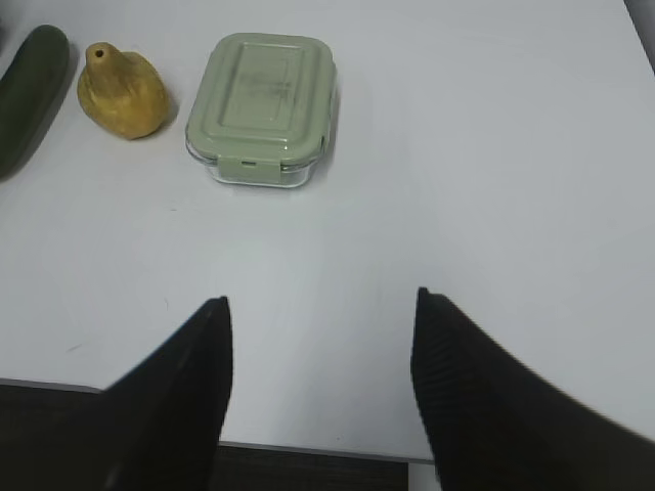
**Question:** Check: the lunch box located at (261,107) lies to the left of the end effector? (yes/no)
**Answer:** yes

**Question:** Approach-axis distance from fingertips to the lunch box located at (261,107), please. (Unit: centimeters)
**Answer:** 28 centimeters

